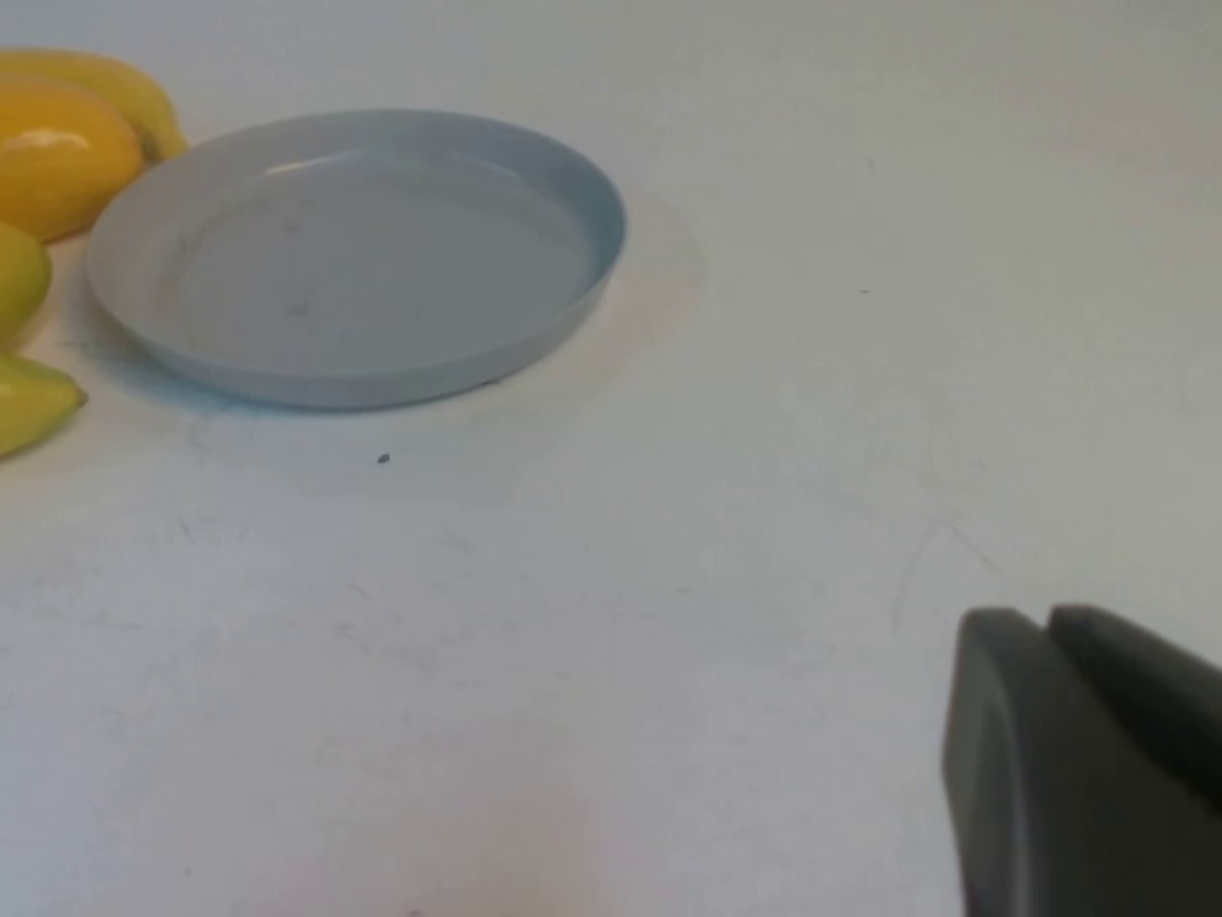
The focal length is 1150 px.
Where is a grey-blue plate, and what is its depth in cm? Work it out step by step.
Position in the image: (354, 251)
Edge pixels: (84, 259), (617, 259)
Apparent size = 617 - 84 = 533 px
Real size ≈ 18.8 cm
Distance = focal length * real size / apparent size = 1150 * 18.8 / 533 = 40.6 cm
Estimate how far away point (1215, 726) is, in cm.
8.9
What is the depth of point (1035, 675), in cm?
9.9
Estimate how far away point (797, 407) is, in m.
0.383
